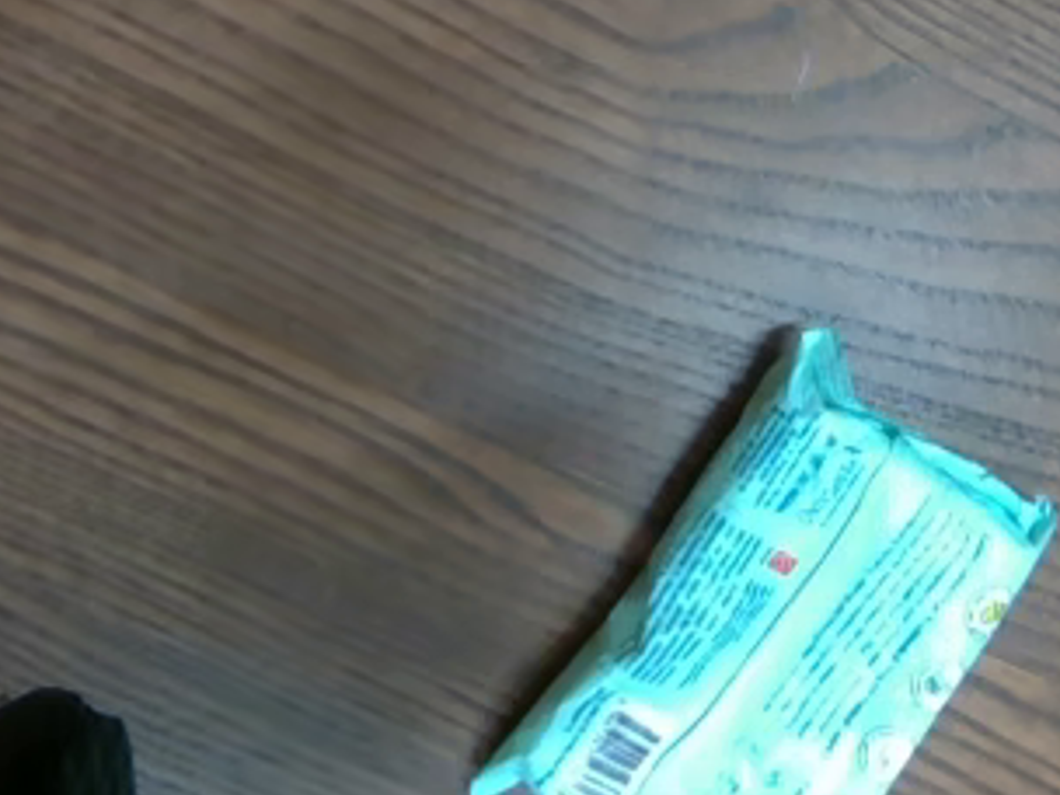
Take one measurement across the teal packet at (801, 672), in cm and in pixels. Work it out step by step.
Physical size ≈ 7.1 cm
Endpoints: (648, 564), (913, 752)
Size in pixels = √((913 - 648)² + (752 - 564)²) = 325 px
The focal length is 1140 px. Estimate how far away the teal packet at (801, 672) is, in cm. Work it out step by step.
Depth = focal length × physical size / size in pixels = 1140 × 7.1 / 325 = 24.9 cm
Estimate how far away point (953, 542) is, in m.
0.24
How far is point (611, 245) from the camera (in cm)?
26.2
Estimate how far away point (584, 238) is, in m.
0.26
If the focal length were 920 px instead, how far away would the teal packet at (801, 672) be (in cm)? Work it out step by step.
Depth = focal length × physical size / size in pixels = 920 × 7.1 / 325 = 20.1 cm
